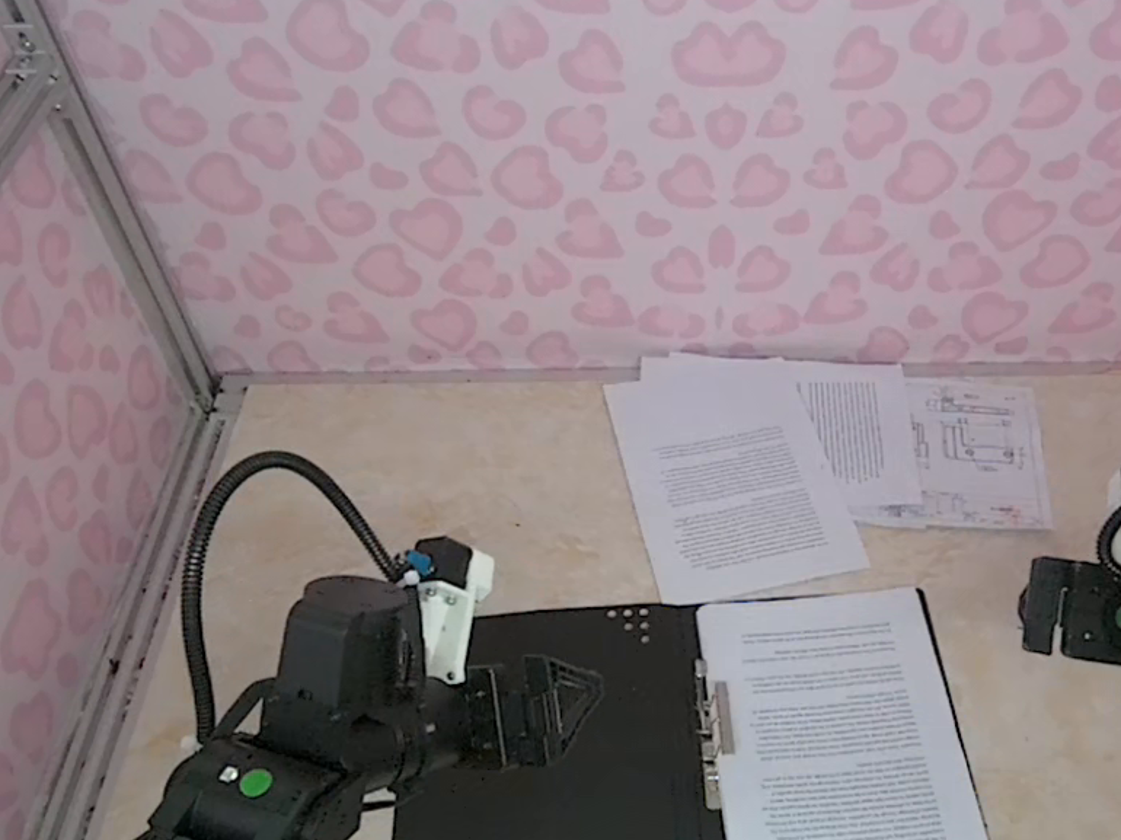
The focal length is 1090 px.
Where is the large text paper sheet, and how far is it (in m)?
(735, 492), 1.121 m
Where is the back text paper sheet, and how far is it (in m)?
(861, 412), 1.189 m
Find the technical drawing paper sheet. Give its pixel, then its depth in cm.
(981, 463), 115.6 cm
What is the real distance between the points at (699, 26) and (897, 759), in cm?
66.2
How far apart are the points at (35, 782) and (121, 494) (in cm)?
29.9
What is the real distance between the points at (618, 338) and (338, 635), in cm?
71.5
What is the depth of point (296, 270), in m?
1.161
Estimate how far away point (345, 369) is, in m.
1.266
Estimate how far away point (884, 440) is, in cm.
116.7
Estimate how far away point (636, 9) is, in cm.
95.3
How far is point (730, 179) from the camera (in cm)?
107.8
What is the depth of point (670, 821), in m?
0.900
